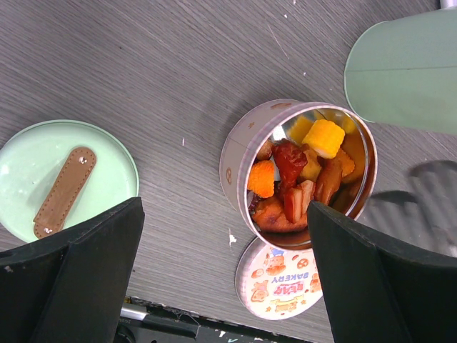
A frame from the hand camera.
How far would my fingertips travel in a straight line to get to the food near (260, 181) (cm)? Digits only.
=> 10.6
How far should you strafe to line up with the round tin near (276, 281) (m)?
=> right: 0.059
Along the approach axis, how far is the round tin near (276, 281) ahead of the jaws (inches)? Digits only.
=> 1.1
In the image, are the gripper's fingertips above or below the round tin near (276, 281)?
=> above
